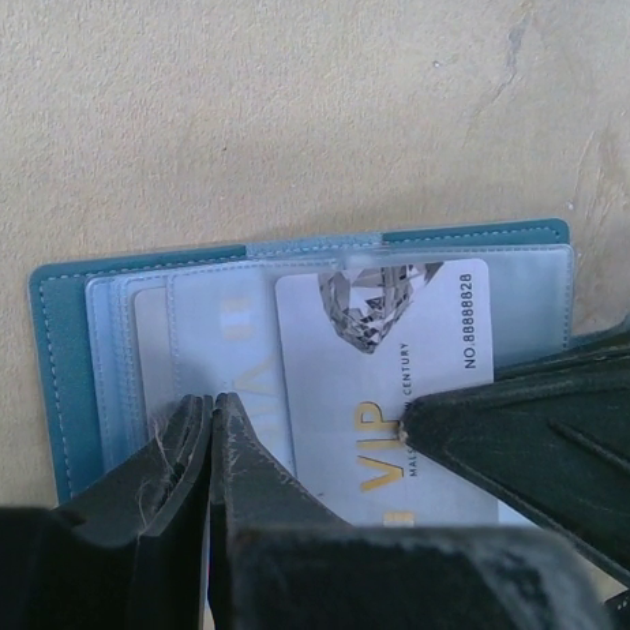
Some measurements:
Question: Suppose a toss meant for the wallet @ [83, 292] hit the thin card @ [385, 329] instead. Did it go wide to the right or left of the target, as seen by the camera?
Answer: Right

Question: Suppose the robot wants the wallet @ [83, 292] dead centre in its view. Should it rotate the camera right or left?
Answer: Left

